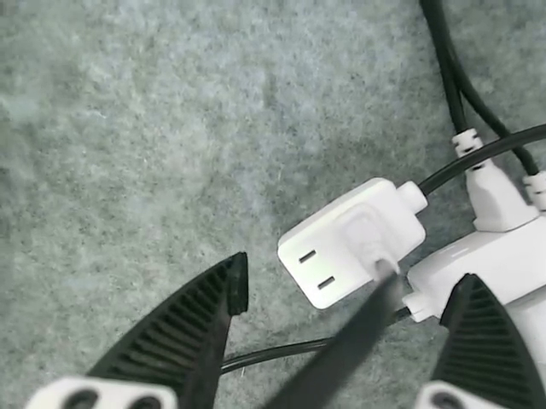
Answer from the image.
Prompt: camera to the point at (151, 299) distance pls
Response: 16.4 cm.

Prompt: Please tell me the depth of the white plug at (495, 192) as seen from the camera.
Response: 13.9 cm.

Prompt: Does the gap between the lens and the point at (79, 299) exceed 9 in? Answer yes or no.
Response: No.

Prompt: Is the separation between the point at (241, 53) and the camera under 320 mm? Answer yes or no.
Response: Yes.

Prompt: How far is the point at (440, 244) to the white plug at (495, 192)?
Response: 3.2 cm.

